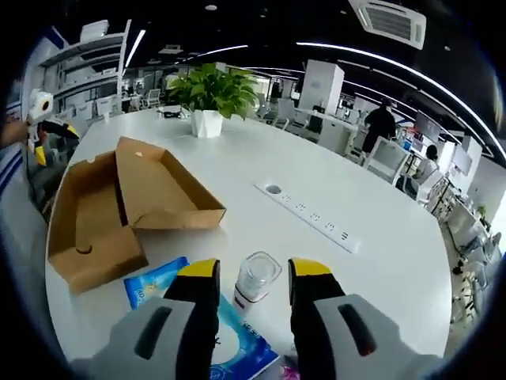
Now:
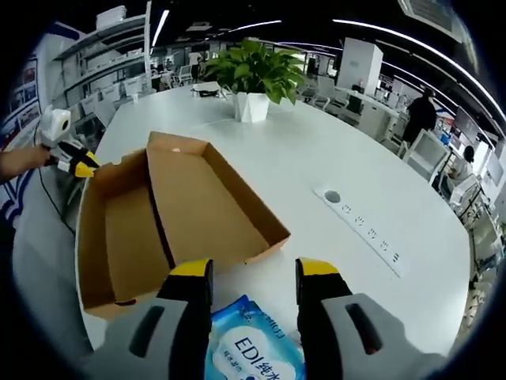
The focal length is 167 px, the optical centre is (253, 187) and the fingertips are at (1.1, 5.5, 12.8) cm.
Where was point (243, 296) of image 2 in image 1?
[182, 257]
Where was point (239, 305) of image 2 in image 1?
[178, 265]
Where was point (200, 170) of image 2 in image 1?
[158, 172]
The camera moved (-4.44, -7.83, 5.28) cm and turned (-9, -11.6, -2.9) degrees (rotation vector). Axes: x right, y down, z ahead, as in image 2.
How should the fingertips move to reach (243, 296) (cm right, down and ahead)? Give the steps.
Match in image 1: (182, 257)
Lens distortion: too large to triangulate
Estimated depth ≈ 17.4 cm
Right of the camera ≈ -1.2 cm
Down from the camera ≈ 13.5 cm
Offset = (right, down, depth) − fingertips = (-1.2, 13.5, 17.4) − (1.1, 5.5, 12.8) = (-2.3, 8.0, 4.6) cm
Between the fingers? no
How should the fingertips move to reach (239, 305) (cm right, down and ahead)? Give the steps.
Match in image 1: (178, 265)
Lens distortion: too large to triangulate
Estimated depth ≈ 16.3 cm
Right of the camera ≈ -1.8 cm
Down from the camera ≈ 14.3 cm
Offset = (right, down, depth) − fingertips = (-1.8, 14.3, 16.3) − (1.1, 5.5, 12.8) = (-2.9, 8.8, 3.5) cm
Between the fingers? no
